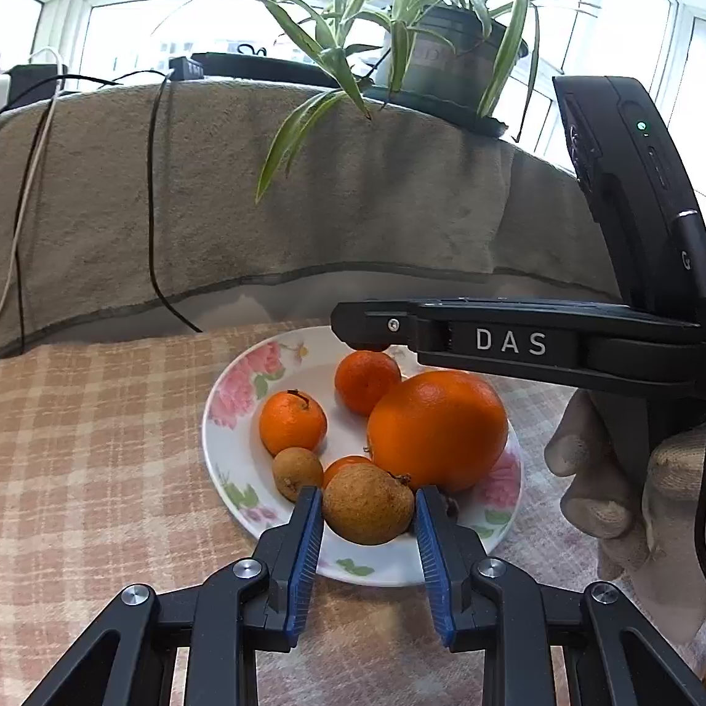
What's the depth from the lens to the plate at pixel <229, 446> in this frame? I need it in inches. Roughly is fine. It's about 7 in away.
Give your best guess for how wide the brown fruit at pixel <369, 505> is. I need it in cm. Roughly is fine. Probably around 3 cm.
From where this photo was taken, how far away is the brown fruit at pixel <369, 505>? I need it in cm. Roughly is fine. The depth is 11 cm.
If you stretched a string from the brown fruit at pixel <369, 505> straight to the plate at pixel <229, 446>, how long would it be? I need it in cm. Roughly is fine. approx 10 cm
